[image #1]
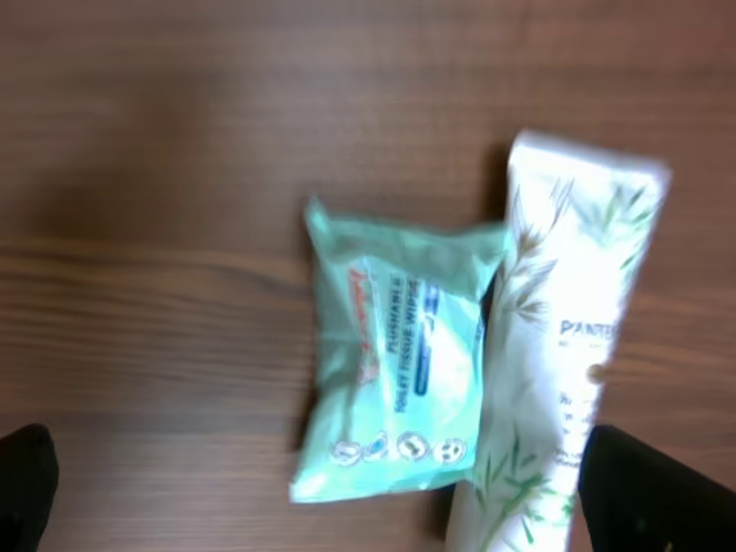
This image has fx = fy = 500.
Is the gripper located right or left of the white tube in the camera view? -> left
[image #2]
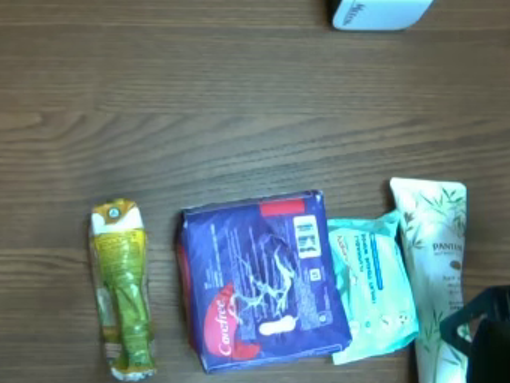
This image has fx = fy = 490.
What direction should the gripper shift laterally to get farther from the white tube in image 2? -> left
